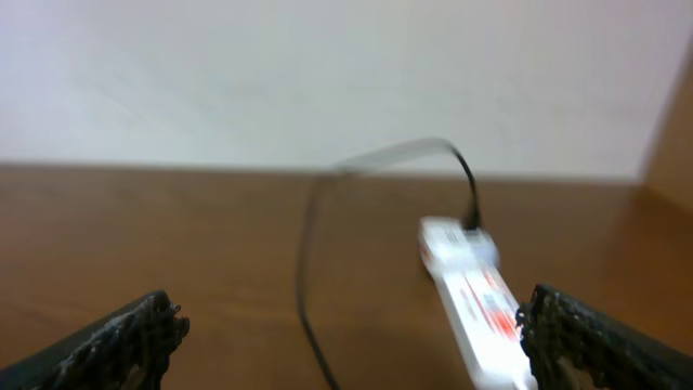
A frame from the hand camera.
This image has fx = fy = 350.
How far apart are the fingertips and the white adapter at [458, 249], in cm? 27.3 centimeters
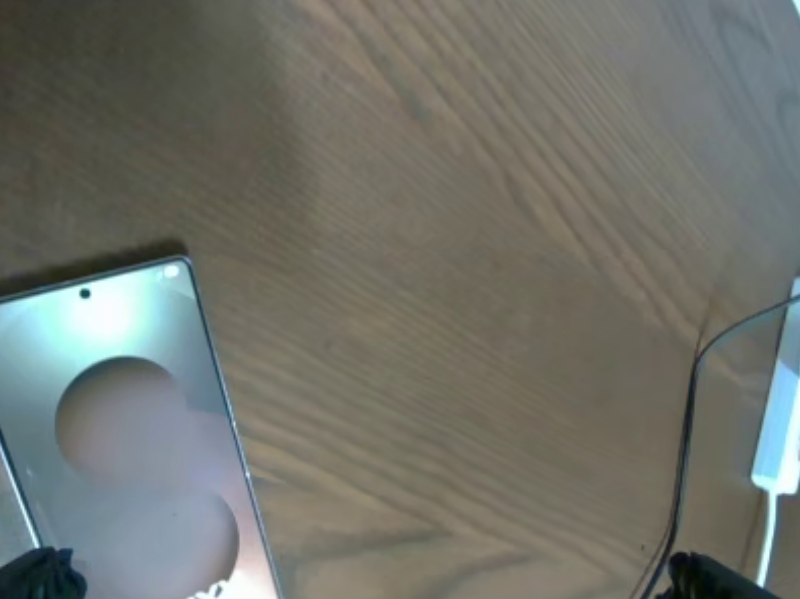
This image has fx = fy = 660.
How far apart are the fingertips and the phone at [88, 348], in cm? 16.6 centimeters
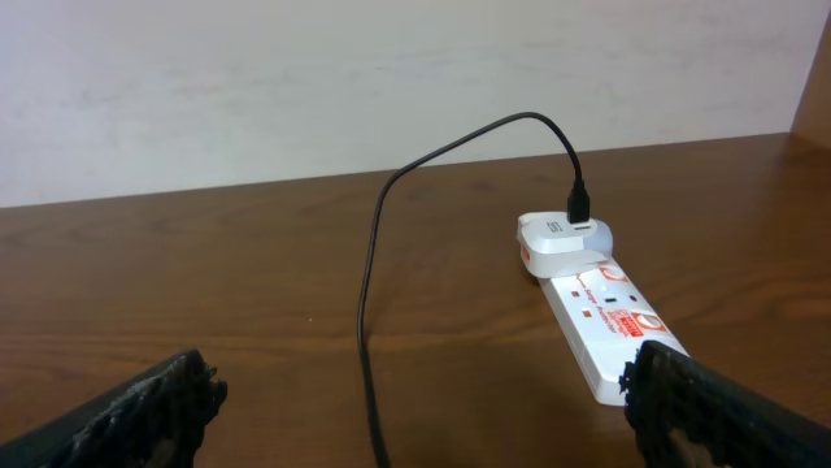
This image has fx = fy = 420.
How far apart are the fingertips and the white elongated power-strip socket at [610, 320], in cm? 24.4 centimeters
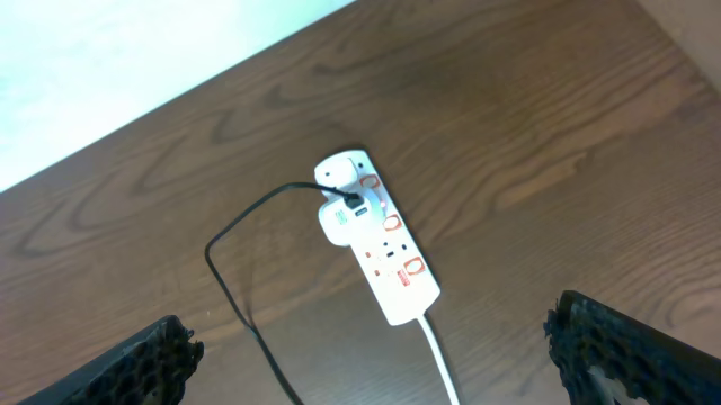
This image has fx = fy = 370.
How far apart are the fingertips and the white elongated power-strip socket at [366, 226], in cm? 29.3 centimeters
